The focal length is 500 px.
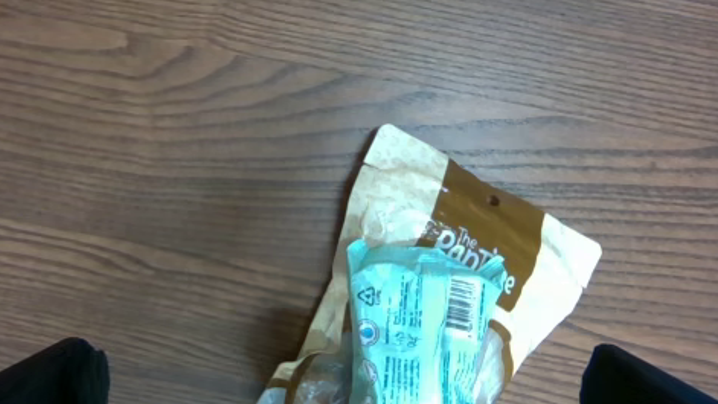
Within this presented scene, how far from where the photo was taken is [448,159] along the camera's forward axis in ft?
0.928

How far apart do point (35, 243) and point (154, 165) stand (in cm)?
8.7

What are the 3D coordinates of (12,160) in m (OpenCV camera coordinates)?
(-0.210, -0.025, 0.287)

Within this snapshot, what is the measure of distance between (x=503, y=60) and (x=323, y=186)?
0.132 meters

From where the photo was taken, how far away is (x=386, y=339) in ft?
0.794

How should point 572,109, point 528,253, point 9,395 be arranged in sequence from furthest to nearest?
point 572,109
point 528,253
point 9,395

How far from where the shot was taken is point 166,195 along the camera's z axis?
29.2cm

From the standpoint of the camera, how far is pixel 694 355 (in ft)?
1.015

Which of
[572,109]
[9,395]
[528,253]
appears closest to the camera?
[9,395]

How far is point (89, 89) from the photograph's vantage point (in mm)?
288

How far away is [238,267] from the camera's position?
29.5cm

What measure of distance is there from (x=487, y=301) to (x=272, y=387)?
122 millimetres

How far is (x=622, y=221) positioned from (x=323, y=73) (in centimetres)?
20.1

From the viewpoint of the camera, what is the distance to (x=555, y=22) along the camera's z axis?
0.986 feet

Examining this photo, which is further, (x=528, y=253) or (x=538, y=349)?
(x=538, y=349)

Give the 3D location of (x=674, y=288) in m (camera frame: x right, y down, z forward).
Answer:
(0.191, 0.053, 0.308)

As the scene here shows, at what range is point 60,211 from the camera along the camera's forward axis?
0.289 m

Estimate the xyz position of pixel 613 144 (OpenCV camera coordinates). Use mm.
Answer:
(153, -35, 304)

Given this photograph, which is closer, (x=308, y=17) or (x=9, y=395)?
(x=9, y=395)

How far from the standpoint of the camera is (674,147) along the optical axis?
30.6cm

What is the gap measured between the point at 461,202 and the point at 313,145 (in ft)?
0.303

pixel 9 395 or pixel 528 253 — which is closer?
pixel 9 395
